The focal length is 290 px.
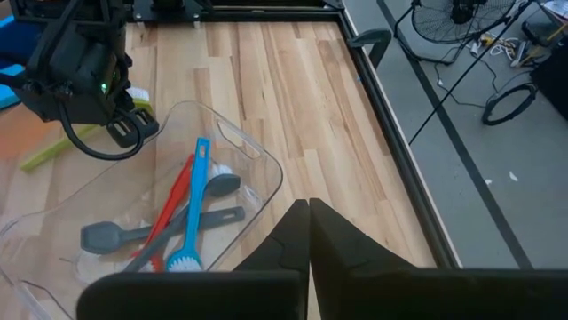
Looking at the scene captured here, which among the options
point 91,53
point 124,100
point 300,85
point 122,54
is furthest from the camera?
point 300,85

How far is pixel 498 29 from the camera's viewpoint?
2187 mm

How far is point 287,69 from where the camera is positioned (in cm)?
56.2

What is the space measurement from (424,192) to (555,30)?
260.0 cm

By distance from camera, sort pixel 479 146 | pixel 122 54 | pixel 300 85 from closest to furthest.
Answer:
pixel 122 54
pixel 300 85
pixel 479 146

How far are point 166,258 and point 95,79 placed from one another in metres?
0.21

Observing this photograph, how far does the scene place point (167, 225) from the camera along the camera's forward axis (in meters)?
0.37

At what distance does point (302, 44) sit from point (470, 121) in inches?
62.01

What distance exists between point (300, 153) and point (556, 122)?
86.87 inches

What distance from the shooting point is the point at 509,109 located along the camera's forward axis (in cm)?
173.3

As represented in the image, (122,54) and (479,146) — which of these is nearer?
(122,54)

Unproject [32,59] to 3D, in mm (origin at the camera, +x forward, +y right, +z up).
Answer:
(225, -196, 81)

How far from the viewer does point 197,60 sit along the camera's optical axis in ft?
1.78

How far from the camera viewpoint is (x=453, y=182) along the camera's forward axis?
1498 mm

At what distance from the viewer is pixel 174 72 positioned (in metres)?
0.52

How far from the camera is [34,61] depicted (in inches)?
8.79

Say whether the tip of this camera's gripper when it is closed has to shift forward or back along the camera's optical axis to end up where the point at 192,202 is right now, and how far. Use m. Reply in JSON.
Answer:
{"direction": "forward", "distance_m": 0.255}

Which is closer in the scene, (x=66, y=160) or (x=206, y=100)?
(x=66, y=160)

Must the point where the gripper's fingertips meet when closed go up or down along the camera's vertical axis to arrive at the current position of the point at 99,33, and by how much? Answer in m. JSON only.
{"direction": "up", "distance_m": 0.136}

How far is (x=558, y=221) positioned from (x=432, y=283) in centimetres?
203.2

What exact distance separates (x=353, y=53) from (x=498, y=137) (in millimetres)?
1584

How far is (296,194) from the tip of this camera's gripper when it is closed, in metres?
0.33

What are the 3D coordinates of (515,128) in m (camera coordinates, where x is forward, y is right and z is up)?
(1.748, 1.434, 0.205)

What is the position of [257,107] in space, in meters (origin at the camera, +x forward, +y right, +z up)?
(0.509, -0.042, 0.097)

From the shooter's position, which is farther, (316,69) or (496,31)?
(496,31)

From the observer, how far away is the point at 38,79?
230 mm

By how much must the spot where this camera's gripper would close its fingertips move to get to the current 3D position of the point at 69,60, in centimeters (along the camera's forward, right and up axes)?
(13.0, -18.8, 10.3)
